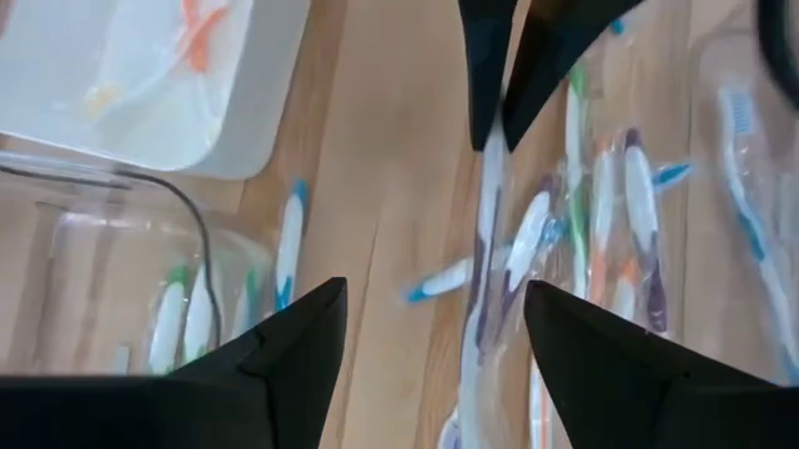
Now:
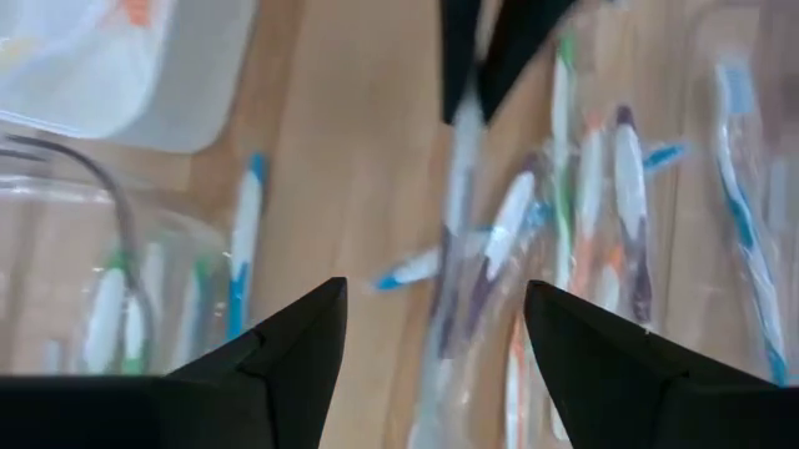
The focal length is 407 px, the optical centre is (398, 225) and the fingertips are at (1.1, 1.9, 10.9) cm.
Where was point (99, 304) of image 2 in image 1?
[162, 315]
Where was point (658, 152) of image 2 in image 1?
[666, 171]
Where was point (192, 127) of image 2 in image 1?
[246, 158]
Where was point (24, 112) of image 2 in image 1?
[113, 150]
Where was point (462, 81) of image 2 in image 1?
[492, 115]
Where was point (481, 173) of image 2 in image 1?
[505, 193]
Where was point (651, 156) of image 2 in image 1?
[659, 175]
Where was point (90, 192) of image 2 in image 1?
[157, 216]
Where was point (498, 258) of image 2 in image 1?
[519, 271]
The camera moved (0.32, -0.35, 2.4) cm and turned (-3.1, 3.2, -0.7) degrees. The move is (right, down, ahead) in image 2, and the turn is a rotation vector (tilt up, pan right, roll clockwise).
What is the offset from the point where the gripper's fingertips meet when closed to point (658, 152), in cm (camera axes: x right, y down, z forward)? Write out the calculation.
Same point in image 1: (666, 171)
Lens distortion: small
Without the rotation = (666, 171) rotated by (3.1, -3.2, 0.7) degrees = (637, 154)
Shift in x = 637 − 658 = -21 px
Pixels from centre = 637 − 398 = 239 px
Depth = (focal length × move right − pixels from centre × move ahead) ÷ shift = (407 × 0.32 − 239 × 2.4) ÷ (-21) = (130.24 − 573.6) ÷ (-21) = -443.36 ÷ (-21) = 21.1 cm
Right of the camera = (x − centre x) × depth ÷ focal length = (658 − 398) × 21.1 ÷ 407 = 13.5 cm
Down from the camera = (y − centre y) × depth ÷ focal length = (152 − 225) × 21.1 ÷ 407 = -3.8 cm
Offset = (right, down, depth) − fingertips = (13.5, -3.8, 21.1) − (1.1, 1.9, 10.9) = (12.4, -5.7, 10.2) cm
Between the fingers? no
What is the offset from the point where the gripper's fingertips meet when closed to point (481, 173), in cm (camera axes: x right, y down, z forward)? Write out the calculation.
Same point in image 1: (505, 193)
Lens distortion: small
Without the rotation = (505, 193) rotated by (3.1, -3.2, 0.7) degrees = (482, 172)
Shift in x = 482 − 481 = 1 px, too small to triangulate
Estimated depth ≈ 23.0 cm
Right of the camera = (x − centre x) × depth ÷ focal length = (481 − 398) × 23.0 ÷ 407 = 4.7 cm
Down from the camera = (y − centre y) × depth ÷ focal length = (173 − 225) × 23.0 ÷ 407 = -2.9 cm
Offset = (right, down, depth) − fingertips = (4.7, -2.9, 23.0) − (1.1, 1.9, 10.9) = (3.6, -4.8, 12.1) cm
Between the fingers? no
